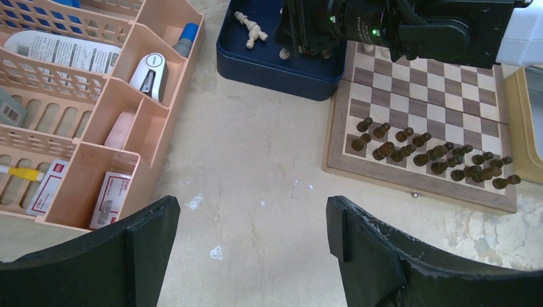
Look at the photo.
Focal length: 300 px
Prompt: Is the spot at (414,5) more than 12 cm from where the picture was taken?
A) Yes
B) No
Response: A

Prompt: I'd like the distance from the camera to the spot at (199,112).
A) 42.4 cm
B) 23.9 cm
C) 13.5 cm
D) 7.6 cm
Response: A

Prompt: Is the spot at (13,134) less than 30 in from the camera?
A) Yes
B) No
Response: A

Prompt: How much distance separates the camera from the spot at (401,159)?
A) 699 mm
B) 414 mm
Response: B

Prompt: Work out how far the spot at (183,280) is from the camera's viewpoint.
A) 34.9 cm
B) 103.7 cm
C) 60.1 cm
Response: A

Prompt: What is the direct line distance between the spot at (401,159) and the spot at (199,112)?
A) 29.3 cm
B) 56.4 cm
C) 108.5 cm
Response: A

